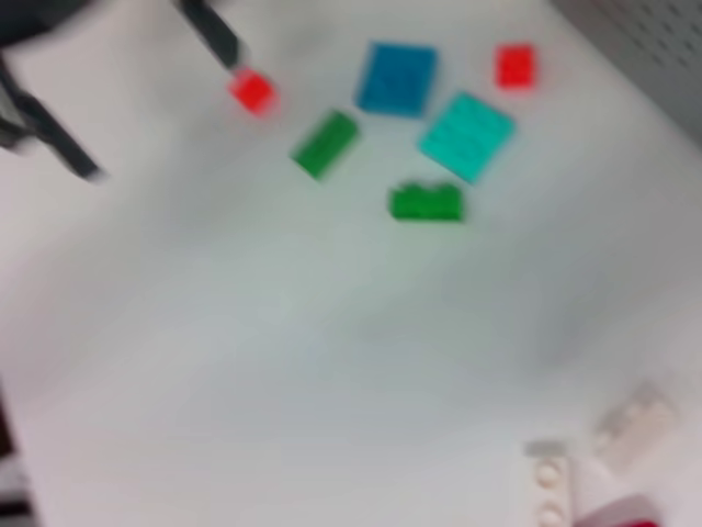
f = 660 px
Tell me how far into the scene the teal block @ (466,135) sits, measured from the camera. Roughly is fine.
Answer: Roughly 0.29m from the viewpoint.
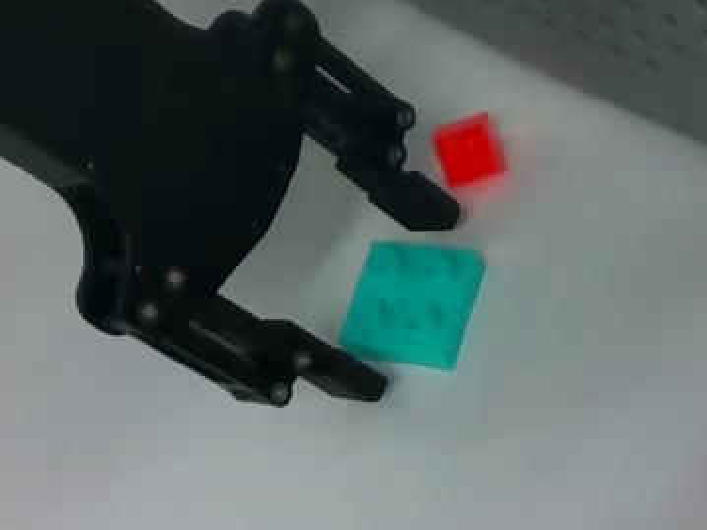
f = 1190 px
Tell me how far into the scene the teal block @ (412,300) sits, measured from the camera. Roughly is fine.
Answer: Roughly 0.31m from the viewpoint.
